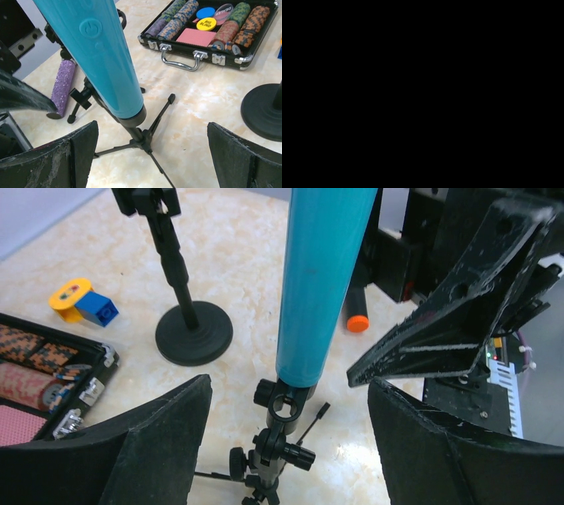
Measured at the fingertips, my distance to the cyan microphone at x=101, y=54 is seven centimetres.
